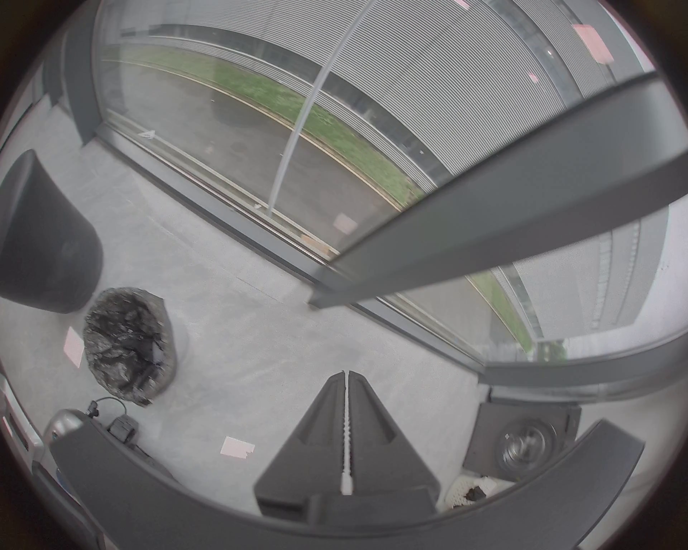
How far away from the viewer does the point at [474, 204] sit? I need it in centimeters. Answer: 21.2
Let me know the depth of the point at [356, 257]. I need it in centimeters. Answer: 46.7
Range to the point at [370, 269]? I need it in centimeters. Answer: 37.5
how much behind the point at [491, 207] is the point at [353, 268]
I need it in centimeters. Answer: 26.7
